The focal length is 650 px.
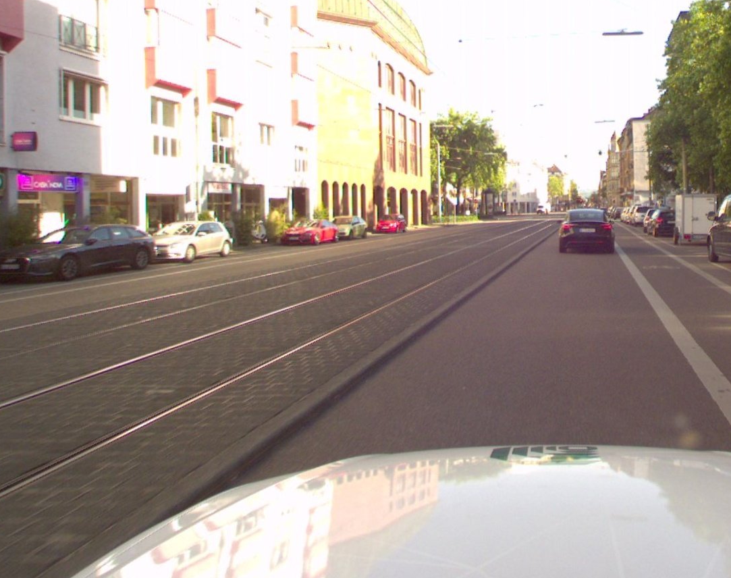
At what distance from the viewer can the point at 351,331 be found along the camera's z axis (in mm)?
8355

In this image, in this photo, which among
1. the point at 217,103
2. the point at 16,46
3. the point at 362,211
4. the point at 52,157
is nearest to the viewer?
the point at 16,46

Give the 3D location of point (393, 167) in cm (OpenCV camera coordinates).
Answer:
(276, -1051, 5831)

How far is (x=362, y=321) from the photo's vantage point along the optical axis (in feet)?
29.9

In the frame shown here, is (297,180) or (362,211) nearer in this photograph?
(297,180)

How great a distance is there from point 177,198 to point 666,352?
86.6 feet

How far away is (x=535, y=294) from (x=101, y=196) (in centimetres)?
2516

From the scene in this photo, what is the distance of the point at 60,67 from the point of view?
930 inches

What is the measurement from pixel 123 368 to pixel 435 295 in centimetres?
525

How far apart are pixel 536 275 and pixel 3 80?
55.1 feet

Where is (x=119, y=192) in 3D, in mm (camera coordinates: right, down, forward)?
(-8650, -3685, 27203)

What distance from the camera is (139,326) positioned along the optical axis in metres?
9.93

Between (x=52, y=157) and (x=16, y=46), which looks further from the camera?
(x=52, y=157)

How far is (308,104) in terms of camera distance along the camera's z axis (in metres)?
40.1

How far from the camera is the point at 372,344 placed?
7.37m

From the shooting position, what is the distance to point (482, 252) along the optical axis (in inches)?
873

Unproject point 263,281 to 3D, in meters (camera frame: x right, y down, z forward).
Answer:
(-1.98, -0.21, 15.30)

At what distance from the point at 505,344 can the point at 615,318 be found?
2.20 m

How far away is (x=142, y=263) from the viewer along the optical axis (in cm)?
2358

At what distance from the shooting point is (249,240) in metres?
34.2

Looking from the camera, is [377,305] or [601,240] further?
[601,240]

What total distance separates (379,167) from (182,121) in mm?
26855

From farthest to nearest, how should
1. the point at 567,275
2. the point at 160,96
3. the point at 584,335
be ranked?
the point at 160,96, the point at 567,275, the point at 584,335
